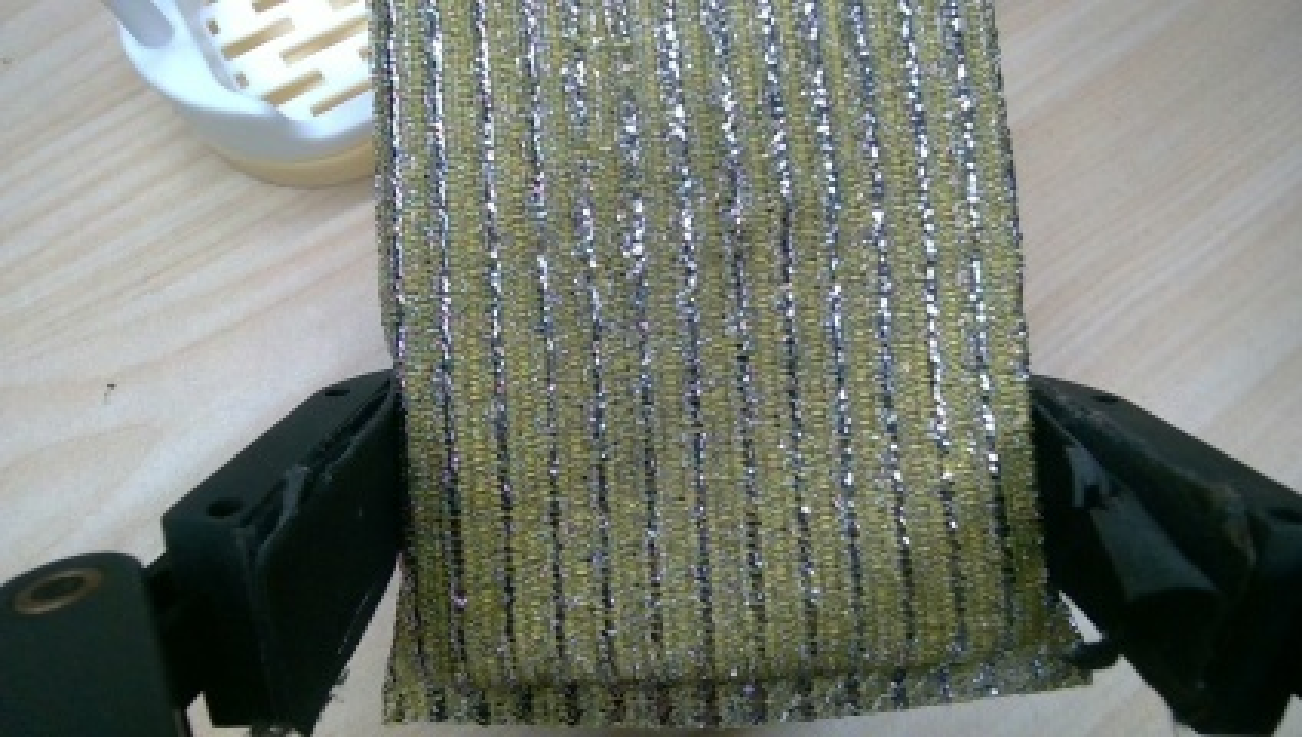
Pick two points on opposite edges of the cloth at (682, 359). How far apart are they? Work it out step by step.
Real size ~ 7.7 cm
Edge pixels: (399, 366), (1025, 351)
Size in pixels = sqrt((1025 - 399)**2 + (366 - 351)**2) = 626 px
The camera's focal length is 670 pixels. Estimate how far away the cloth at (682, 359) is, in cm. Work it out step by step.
Distance from the camera = focal length * real size / size in pixels = 670 * 7.7 / 626 = 8.2 cm
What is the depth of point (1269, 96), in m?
0.174
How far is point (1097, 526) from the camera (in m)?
0.071
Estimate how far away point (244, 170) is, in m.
0.155
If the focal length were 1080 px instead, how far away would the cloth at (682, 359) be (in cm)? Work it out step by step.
Distance from the camera = focal length * real size / size in pixels = 1080 * 7.7 / 626 = 13.3 cm
